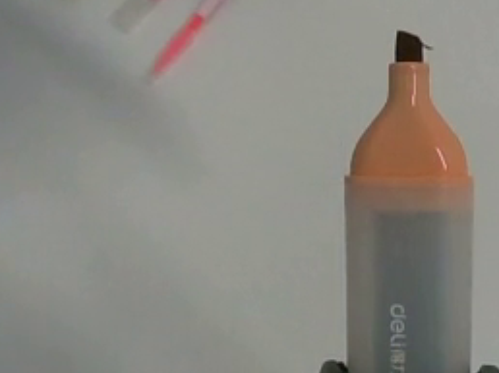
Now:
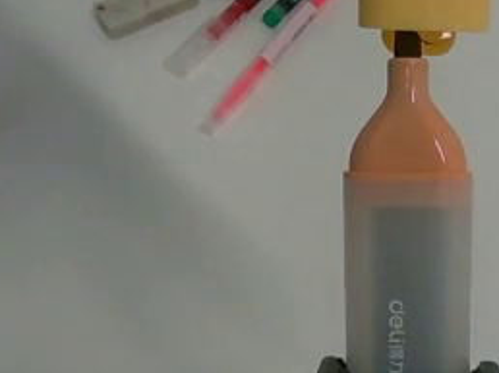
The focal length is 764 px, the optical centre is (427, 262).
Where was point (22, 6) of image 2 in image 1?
out of view
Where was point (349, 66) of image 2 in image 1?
[278, 20]
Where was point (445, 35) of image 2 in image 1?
moved
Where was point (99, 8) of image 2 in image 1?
out of view
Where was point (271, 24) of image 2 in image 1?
out of view
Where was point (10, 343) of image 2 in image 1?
out of view
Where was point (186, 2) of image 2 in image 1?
out of view
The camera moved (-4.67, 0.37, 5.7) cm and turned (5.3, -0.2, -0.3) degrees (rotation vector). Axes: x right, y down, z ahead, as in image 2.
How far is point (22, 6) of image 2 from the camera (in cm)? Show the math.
In image 1: out of view, so can't triangulate
Estimated depth ≈ 41.7 cm
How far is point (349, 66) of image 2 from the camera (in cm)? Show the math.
In image 1: (278, 20)
Lens distortion: small
Corrected for the turn = (278, 20) rotated by (-5.3, 0.2, 0.3) degrees = (285, 95)
Disparity in x = 285 - 349 = -64 px
Pixels from centre = 285 - 427 = -142 px
Depth = (focal length · move right - pixels from centre · move ahead) / disparity = (764 · (-4.67) - (-142) · 5.7) / (-64) = (-3567.88 - (-809.4)) / (-64) = -2758.48 / (-64) = 43.1 cm
